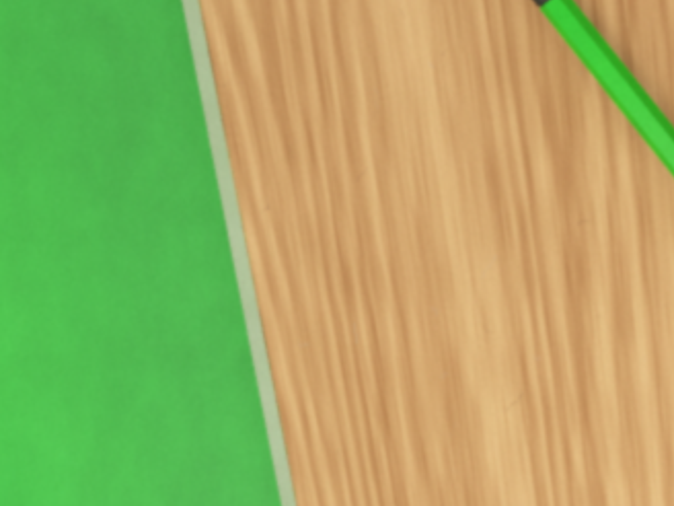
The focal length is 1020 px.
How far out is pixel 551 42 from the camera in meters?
0.34

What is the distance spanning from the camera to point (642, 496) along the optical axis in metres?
0.39

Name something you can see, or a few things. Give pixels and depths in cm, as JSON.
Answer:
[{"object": "pencil", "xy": [650, 122], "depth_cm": 33.3}]

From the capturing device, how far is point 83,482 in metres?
0.91

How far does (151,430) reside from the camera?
1.02 m

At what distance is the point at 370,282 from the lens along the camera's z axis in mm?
394

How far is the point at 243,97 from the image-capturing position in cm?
38.3
